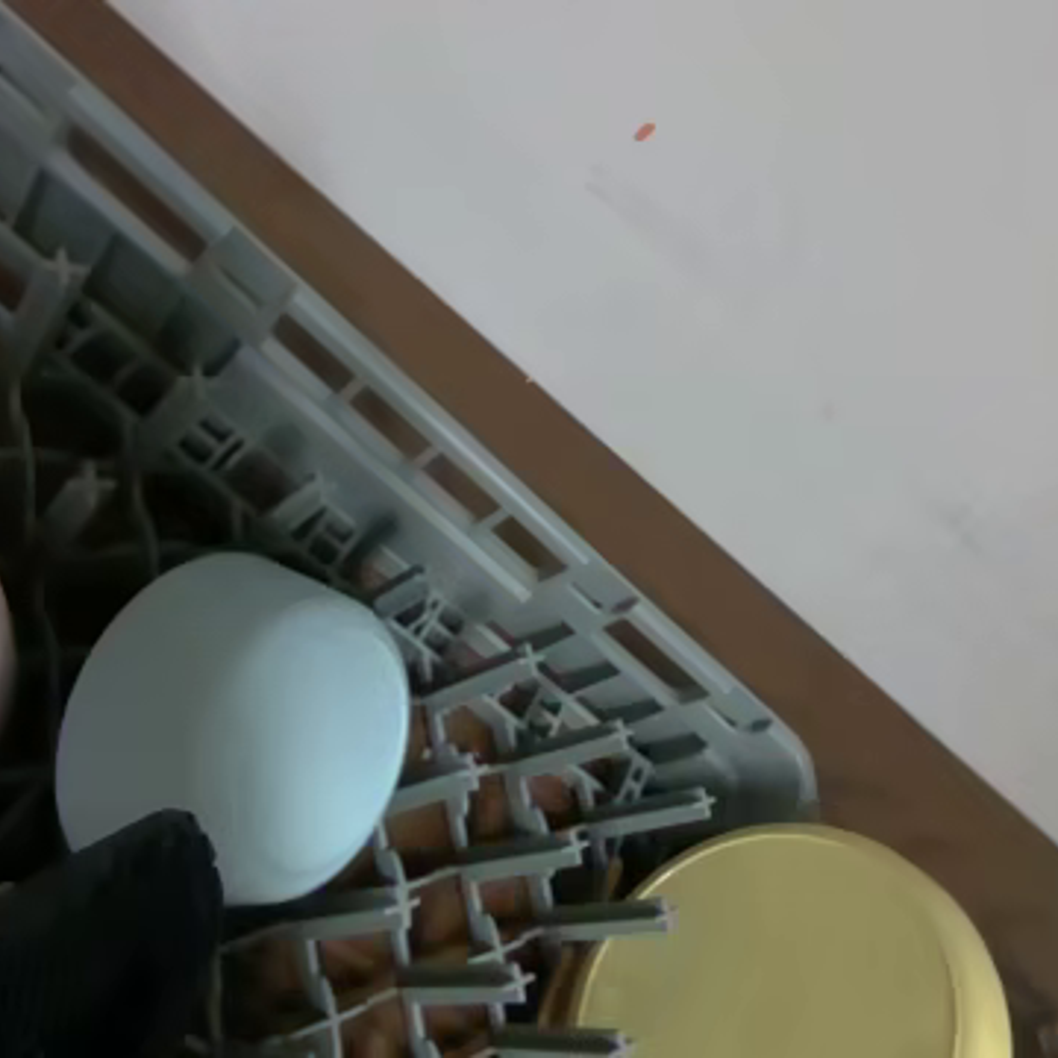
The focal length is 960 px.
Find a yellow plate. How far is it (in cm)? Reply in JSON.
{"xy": [821, 956], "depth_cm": 38.2}
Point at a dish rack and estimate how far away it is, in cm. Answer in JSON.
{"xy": [19, 324], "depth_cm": 34.4}
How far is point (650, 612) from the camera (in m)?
0.435
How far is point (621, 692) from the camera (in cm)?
48.1
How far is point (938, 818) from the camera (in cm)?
70.8
